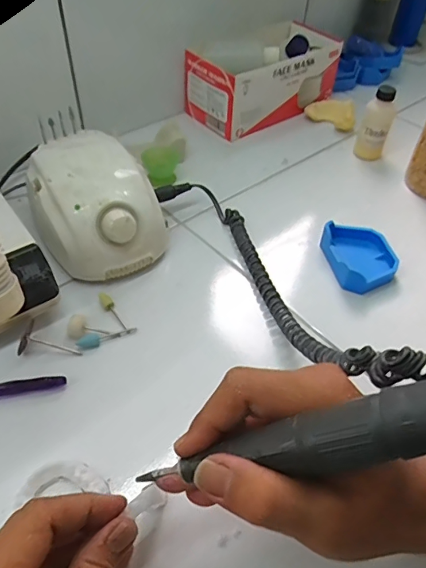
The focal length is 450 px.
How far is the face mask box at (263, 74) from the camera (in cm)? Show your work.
Edge pixels: (184, 99), (340, 56)
Physical size: about 22.6 cm
Apparent size = sqrt((340 - 184)^2 + (99 - 56)^2) = 162 px
Depth = focal length * physical size / apparent size = 450 * 22.6 / 162 = 62.8 cm
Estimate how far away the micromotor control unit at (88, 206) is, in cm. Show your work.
Edge pixels: (68, 135), (124, 276)
Physical size: about 14.5 cm
Apparent size = sqrt((124 - 68)^2 + (276 - 135)^2) = 152 px
Depth = focal length * physical size / apparent size = 450 * 14.5 / 152 = 42.9 cm
